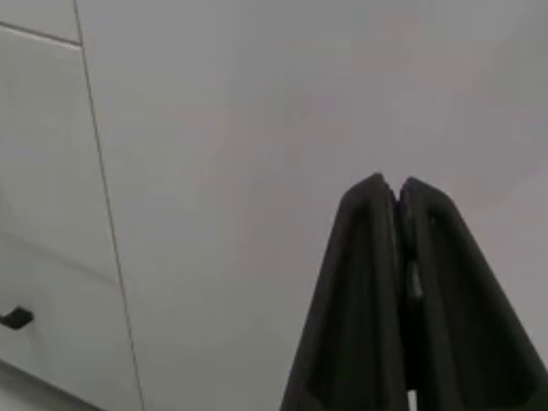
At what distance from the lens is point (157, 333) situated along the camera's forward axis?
0.639 metres

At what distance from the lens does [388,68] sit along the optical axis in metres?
0.390

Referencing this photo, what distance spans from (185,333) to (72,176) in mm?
163

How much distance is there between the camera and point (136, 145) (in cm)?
52.5

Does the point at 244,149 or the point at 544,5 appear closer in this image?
the point at 544,5

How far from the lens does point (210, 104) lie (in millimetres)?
467

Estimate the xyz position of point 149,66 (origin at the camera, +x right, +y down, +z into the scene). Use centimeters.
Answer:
(-8.1, -9.2, 47.8)

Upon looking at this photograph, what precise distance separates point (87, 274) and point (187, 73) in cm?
26.1

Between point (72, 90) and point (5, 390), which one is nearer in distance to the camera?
point (72, 90)

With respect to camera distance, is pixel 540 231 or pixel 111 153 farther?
pixel 111 153

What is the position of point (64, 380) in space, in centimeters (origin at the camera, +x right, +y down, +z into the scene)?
(-22.5, 19.2, 78.1)

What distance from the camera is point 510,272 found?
0.404 meters

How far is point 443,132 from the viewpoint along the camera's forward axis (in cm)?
39.0

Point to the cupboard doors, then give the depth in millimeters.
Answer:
(373, 9), 377 millimeters

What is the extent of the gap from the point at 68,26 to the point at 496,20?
0.300 meters

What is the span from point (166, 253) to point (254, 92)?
0.185m

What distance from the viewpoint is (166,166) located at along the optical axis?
519 millimetres

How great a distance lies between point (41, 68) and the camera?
1.766 feet
